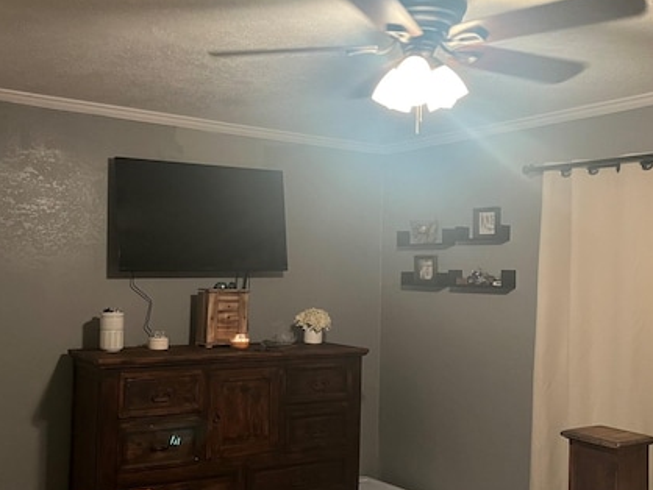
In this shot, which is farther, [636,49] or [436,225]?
[436,225]

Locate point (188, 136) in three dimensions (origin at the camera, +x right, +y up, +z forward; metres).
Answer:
(-0.78, 0.61, 4.31)

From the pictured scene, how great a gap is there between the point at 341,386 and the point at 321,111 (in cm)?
151

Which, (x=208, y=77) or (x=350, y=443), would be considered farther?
(x=350, y=443)

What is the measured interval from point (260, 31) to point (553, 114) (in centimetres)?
197

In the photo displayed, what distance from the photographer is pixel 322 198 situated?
4.88 m

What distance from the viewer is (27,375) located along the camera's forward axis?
381 centimetres

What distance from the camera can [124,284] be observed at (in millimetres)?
4101

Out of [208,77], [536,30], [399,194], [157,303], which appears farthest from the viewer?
[399,194]

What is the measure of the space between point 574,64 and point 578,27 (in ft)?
1.58

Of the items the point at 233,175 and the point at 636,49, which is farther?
the point at 233,175

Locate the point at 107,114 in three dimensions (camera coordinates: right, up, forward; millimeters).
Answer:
(-1156, 687, 4034)

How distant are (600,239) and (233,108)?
193cm

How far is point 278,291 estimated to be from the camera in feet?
15.3

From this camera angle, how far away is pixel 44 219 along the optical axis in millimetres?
3859

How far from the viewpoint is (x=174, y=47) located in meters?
2.91

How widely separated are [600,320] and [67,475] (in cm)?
278

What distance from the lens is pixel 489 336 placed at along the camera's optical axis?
14.5 feet

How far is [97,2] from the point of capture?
244 cm

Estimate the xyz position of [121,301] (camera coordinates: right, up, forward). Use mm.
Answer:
(-1101, -305, 4091)

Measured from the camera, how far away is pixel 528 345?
4.20m

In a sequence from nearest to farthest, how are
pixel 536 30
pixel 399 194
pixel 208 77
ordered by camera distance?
pixel 536 30, pixel 208 77, pixel 399 194

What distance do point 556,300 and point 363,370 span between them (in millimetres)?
1566
